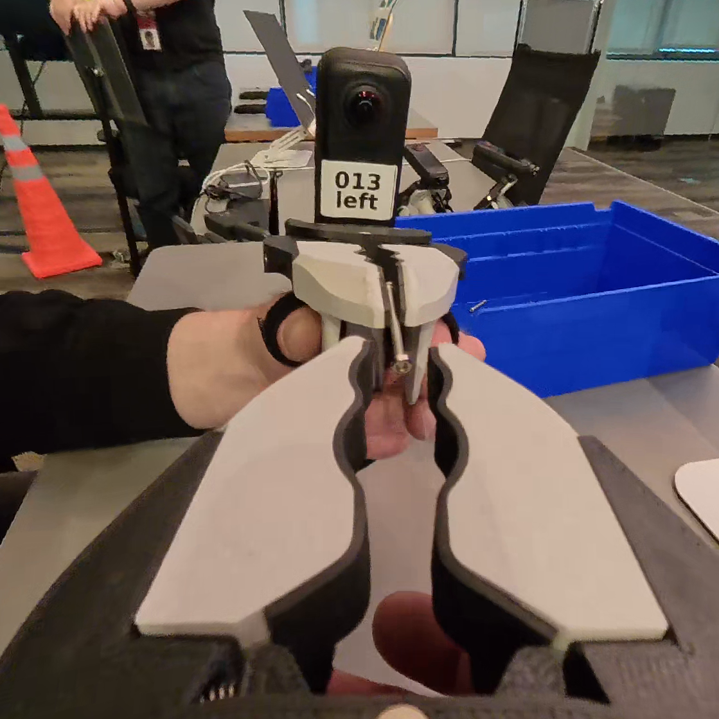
> Please give distance of the orange cone at (42, 194) from the spot at pixel (423, 299). No need to be exact. Say it as you would aloud.
Two hundred eighty-three centimetres.
> between the standing person at (159, 27) and the spot at pixel (335, 481) which is further from camera
The standing person at (159, 27).
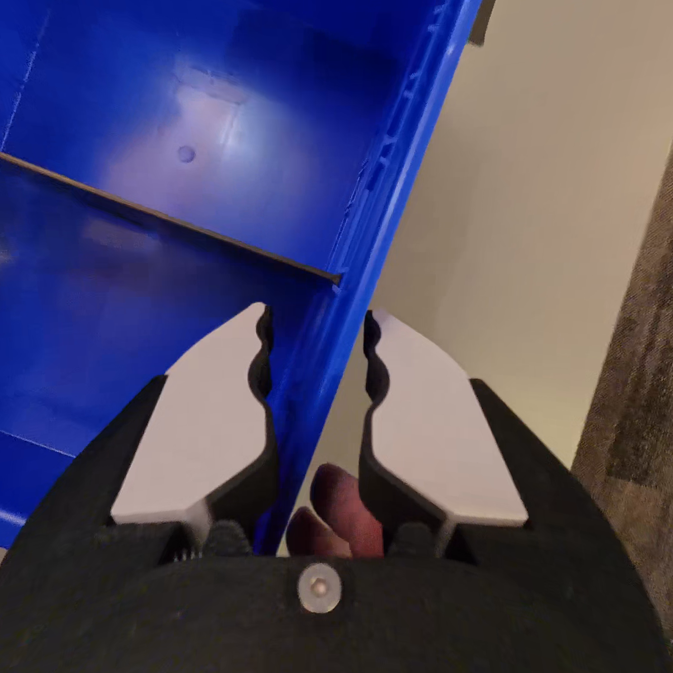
> Please give distance of the spot at pixel (108, 66) from the spot at pixel (470, 259). No need to be exact. Say it as you would aloud.
Twenty-two centimetres.
> between the spot at pixel (312, 318) and the spot at pixel (634, 348) which is further from camera
The spot at pixel (634, 348).
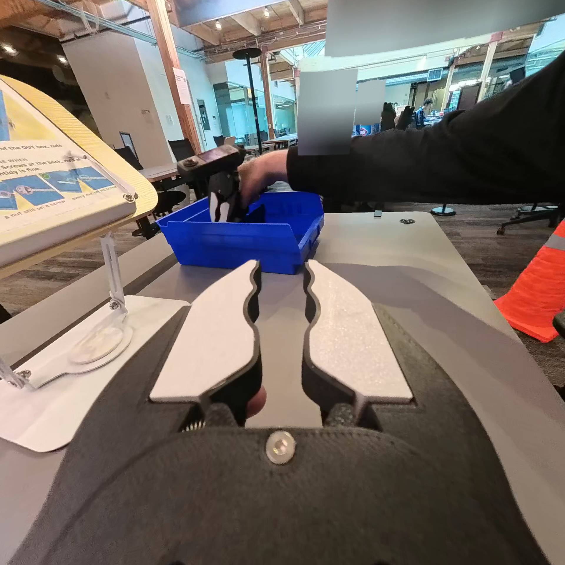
> Please give distance of the instruction board at (61, 171) from the grey tabletop at (397, 275). No need to be exact. Say it as you would aloud.
Forty-nine centimetres.
> between the whole bin at (244, 241) and the spot at pixel (193, 366) which is further from camera
The whole bin at (244, 241).
